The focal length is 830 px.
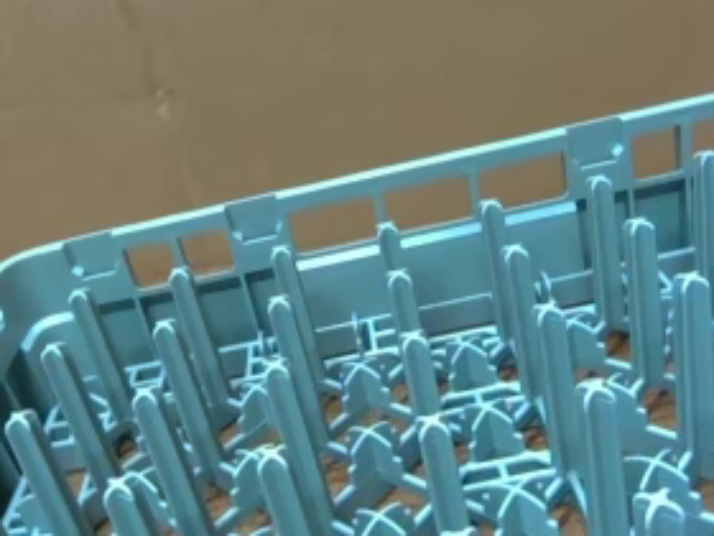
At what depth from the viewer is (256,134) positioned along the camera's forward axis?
1.951 feet

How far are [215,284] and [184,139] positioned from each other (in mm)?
176

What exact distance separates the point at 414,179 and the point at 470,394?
0.383 feet

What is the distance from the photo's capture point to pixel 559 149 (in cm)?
44.6

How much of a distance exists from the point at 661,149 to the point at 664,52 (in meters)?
0.119

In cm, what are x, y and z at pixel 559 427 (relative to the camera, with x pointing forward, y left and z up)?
(35.0, -8.4, -6.6)

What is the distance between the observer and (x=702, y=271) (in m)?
0.444

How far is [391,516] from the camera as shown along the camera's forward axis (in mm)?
336

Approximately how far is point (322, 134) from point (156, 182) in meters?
0.129

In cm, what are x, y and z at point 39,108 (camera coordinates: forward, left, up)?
(58.4, 23.0, 11.5)

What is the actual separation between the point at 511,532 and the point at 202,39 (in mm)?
387

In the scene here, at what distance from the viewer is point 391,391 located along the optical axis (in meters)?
0.440

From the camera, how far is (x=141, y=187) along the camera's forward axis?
611 millimetres

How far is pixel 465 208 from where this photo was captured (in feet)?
2.017

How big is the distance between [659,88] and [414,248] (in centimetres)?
24.5

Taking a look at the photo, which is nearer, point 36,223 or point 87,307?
point 87,307

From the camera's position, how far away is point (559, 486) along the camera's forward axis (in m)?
0.355

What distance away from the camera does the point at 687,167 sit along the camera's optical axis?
45.2 cm

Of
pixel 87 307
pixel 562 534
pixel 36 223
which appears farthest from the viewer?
pixel 36 223

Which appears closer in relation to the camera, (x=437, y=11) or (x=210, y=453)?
(x=210, y=453)

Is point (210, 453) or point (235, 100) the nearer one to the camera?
point (210, 453)

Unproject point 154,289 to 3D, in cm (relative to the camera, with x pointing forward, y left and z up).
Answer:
(45.4, 11.3, -1.2)

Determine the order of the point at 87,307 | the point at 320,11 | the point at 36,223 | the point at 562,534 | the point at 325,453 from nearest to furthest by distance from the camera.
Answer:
1. the point at 562,534
2. the point at 325,453
3. the point at 87,307
4. the point at 320,11
5. the point at 36,223
